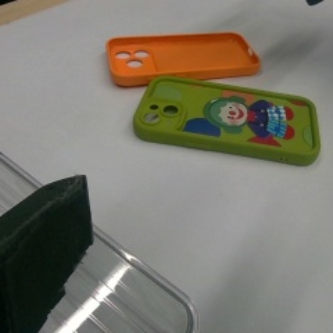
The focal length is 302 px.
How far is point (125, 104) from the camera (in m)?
0.268
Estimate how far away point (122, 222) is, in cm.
19.4
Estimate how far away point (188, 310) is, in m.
0.163
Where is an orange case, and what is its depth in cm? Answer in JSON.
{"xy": [183, 57], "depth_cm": 32.3}
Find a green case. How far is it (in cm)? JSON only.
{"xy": [226, 119], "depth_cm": 24.9}
